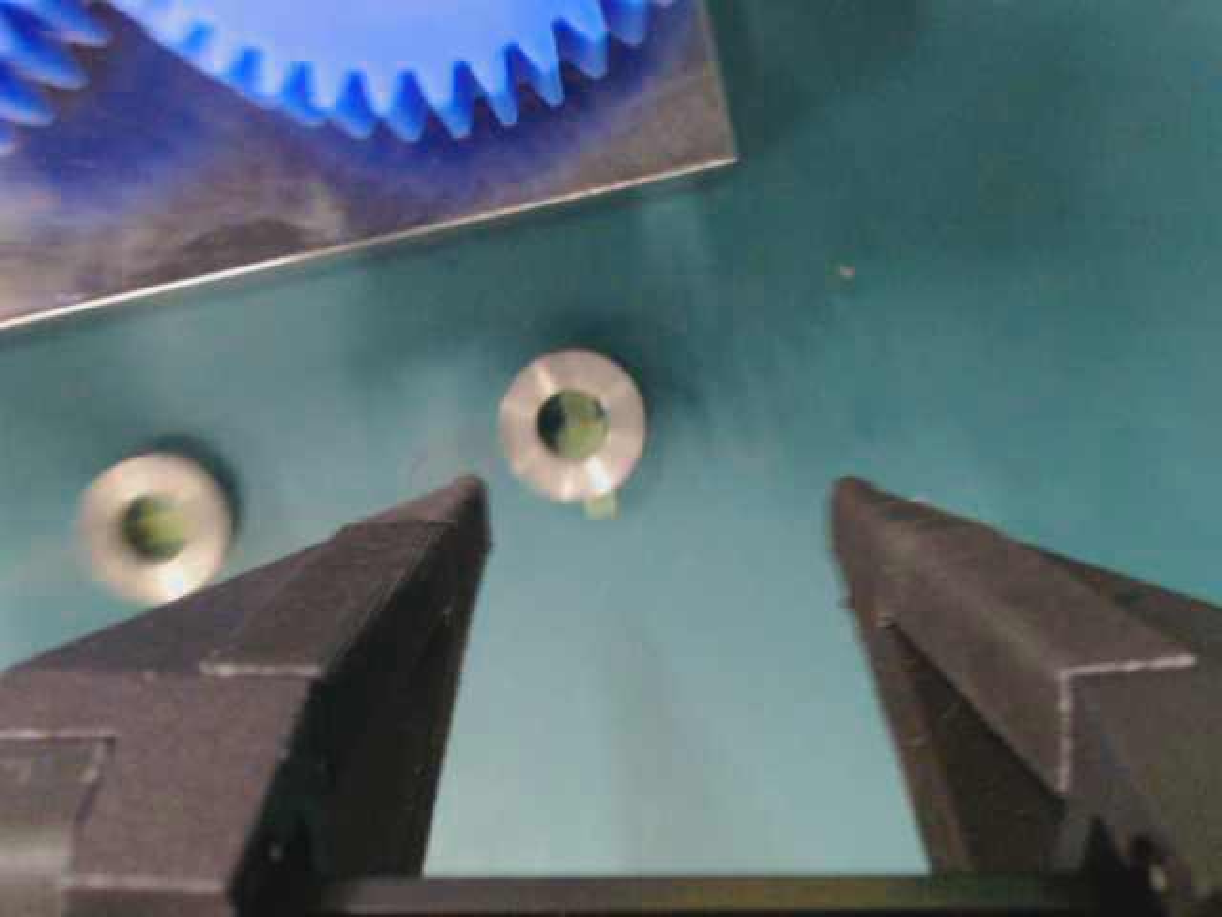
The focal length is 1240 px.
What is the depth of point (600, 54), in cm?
14.6
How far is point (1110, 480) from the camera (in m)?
0.211
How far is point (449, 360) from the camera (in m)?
0.207
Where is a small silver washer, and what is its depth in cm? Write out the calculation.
Pixel: (159, 476)
Edge pixels: (86, 546), (230, 508)
Span in the image = sqrt((230 - 86)^2 + (546 - 508)^2) = 149 px
Real span ≈ 2.4 cm
Depth = focal length * real span / span in the image = 1240 * 2.4 / 149 = 20.0 cm
